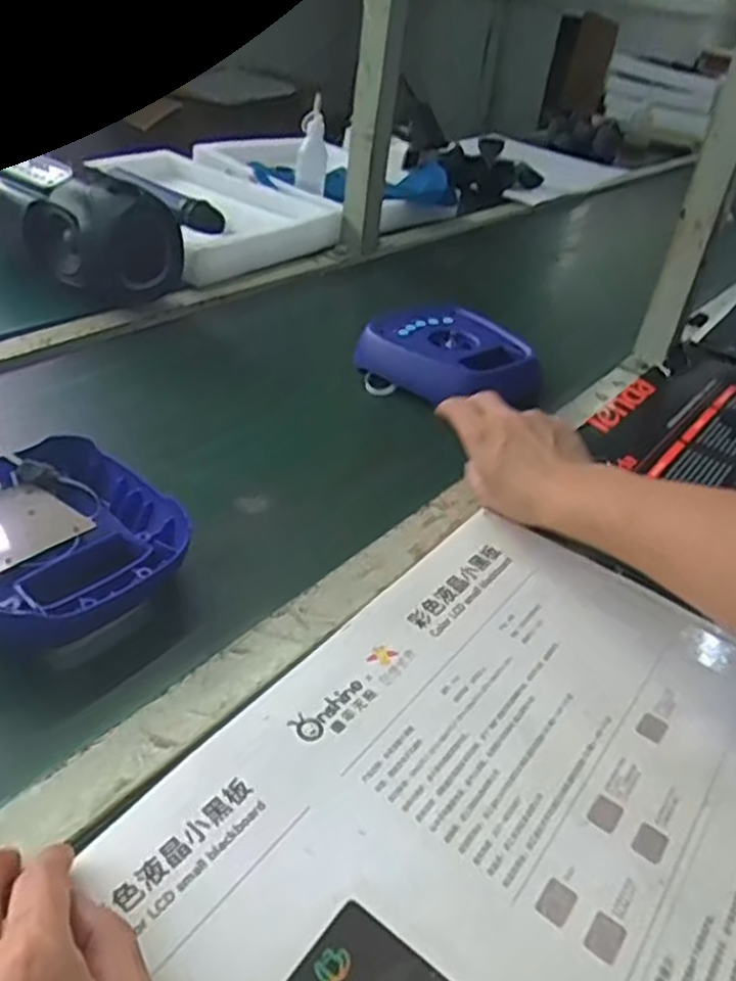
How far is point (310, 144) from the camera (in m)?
1.183
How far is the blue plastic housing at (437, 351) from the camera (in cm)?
83.1
